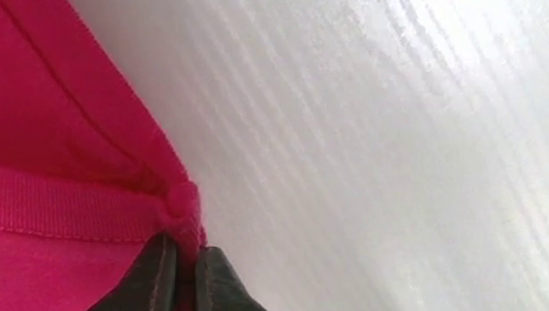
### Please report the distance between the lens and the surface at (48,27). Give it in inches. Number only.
5.6

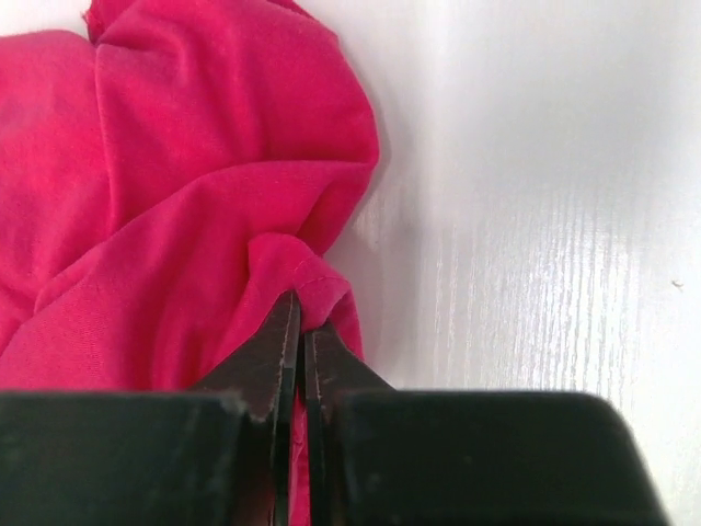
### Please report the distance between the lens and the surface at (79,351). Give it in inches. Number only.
5.4

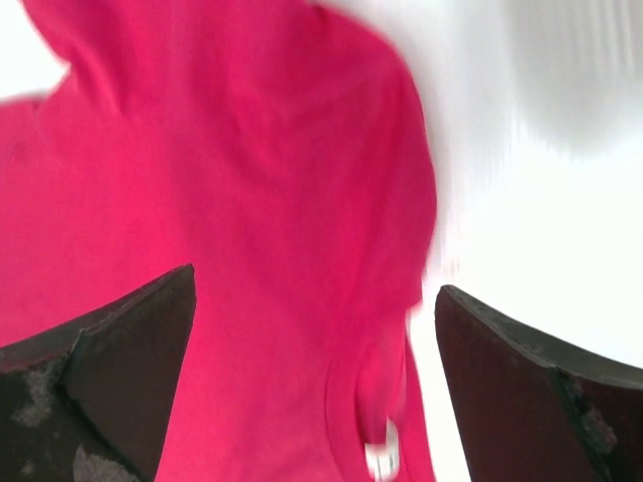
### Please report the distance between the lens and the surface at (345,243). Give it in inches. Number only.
9.6

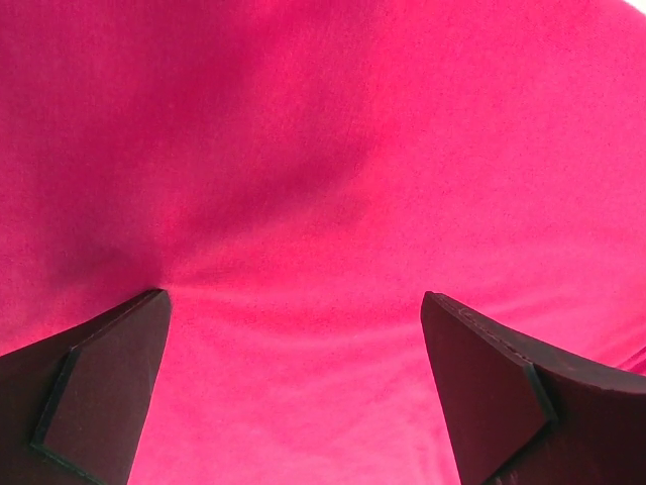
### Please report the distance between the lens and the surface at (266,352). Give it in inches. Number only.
7.5

